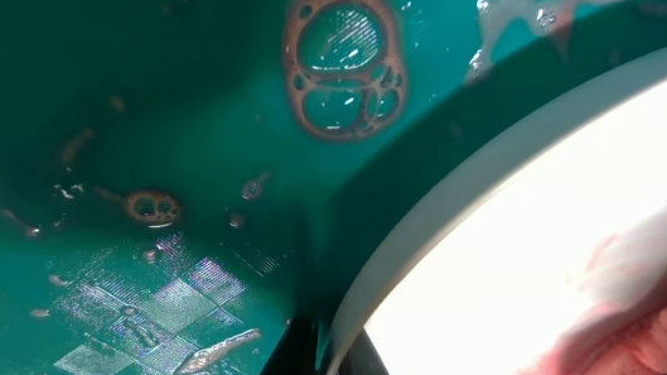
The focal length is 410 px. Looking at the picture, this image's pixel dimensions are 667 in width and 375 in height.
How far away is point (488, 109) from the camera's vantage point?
0.078 meters

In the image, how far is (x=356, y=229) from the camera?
87 millimetres

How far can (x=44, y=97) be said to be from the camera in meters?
0.061

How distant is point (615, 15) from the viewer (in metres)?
0.073

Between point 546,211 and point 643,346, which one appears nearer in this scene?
point 546,211

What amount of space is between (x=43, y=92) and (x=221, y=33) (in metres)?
0.028

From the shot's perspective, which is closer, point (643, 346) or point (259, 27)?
point (259, 27)

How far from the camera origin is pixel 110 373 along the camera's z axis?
97 mm

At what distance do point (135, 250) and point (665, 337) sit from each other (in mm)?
141

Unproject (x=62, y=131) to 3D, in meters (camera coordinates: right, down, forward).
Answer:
(-0.043, -0.009, 0.064)

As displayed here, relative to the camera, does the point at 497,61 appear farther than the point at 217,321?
No

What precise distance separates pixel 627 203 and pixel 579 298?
30 mm

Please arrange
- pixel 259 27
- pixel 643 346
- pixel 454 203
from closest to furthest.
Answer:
pixel 259 27 < pixel 454 203 < pixel 643 346

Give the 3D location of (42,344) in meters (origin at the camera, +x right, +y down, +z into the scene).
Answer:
(-0.064, 0.034, 0.087)

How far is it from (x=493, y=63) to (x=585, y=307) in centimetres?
8.1

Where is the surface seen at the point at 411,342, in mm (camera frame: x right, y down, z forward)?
(20, 41, 107)

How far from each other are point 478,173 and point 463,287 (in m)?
0.033

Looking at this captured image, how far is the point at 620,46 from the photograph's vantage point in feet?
0.253

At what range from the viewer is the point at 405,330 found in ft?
0.339

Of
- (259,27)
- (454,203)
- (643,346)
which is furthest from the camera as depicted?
(643,346)

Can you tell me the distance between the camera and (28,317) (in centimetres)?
8.3

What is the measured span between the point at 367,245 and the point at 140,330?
55mm

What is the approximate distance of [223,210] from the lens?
78mm
